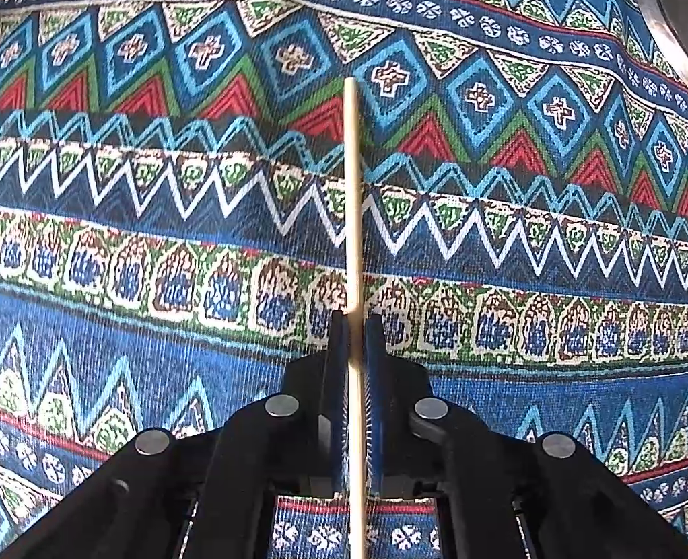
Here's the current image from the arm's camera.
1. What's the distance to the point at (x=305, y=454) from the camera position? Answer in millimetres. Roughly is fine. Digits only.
72
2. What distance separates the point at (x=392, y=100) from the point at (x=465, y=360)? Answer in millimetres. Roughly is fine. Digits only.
87
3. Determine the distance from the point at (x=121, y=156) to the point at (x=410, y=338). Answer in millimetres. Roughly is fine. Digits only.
108
